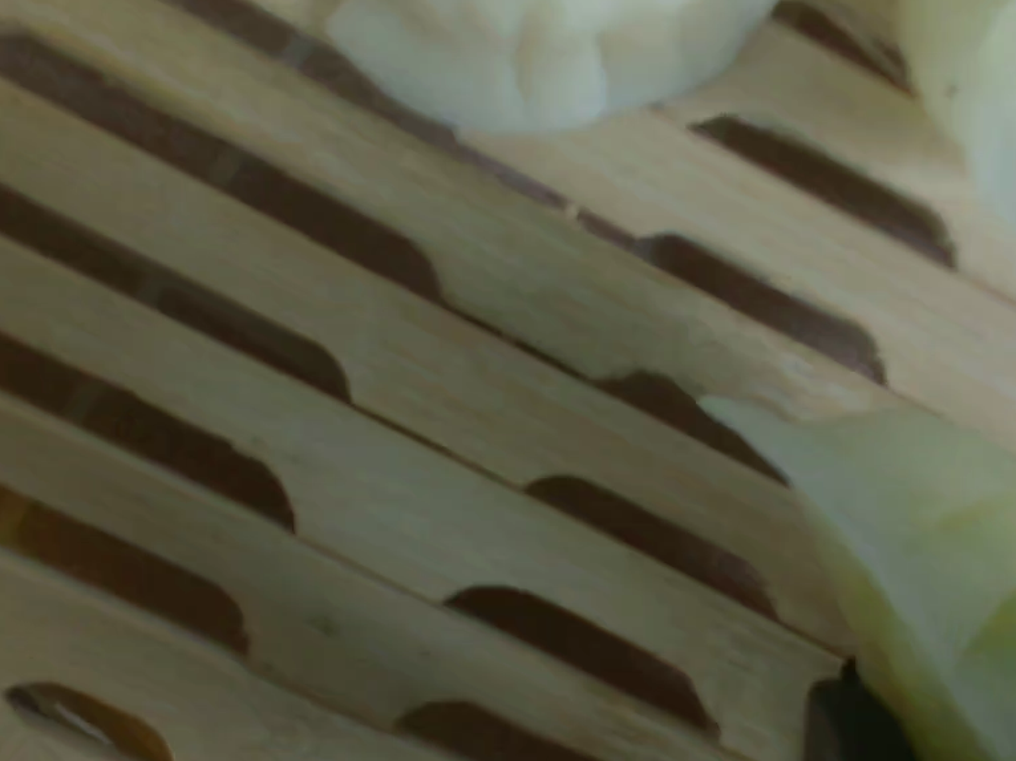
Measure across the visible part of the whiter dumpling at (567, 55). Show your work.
Actual size ≈ 3.5 cm
Endpoints: (348, 55), (733, 55)
Size in the image = 733 - 348 = 385 px
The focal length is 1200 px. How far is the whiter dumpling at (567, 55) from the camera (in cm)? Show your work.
Depth = focal length · actual size / size in the image = 1200 · 3.5 / 385 = 10.9 cm
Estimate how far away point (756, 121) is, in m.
0.113
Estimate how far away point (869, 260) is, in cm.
11.5
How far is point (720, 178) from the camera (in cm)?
11.4
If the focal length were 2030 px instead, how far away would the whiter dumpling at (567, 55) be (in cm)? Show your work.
Depth = focal length · actual size / size in the image = 2030 · 3.5 / 385 = 18.5 cm
